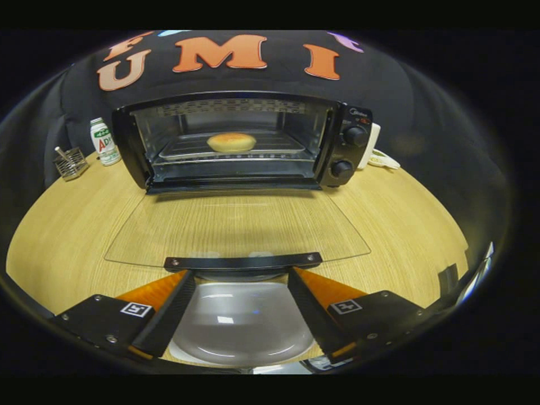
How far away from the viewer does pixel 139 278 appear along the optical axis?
0.490ft

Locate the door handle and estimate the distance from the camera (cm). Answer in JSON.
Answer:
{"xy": [242, 262], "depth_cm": 15.2}

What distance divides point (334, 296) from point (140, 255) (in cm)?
21.2

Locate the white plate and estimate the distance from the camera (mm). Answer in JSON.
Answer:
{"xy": [241, 326], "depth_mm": 130}

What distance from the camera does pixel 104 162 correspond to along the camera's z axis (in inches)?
13.76

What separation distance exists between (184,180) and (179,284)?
0.197m

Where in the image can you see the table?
(61, 241)

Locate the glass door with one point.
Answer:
(235, 228)

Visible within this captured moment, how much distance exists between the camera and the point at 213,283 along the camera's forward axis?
0.160 meters

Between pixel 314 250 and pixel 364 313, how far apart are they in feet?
0.503

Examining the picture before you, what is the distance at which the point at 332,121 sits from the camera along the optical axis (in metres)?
0.217

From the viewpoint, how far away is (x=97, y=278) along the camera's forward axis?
0.127 meters

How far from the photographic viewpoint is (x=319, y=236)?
24.0 centimetres

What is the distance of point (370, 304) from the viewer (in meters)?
0.075

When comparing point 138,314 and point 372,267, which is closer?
point 138,314

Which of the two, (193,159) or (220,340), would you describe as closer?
(220,340)

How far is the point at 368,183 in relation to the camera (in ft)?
1.274

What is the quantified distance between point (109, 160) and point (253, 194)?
438mm

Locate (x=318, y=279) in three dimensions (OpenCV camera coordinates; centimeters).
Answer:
(3.9, 6.5, 12.3)

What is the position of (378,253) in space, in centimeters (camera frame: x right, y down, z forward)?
(16.4, 8.1, 22.7)

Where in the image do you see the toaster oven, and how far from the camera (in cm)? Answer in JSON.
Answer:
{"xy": [339, 143], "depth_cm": 23.6}

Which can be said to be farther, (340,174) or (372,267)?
(340,174)
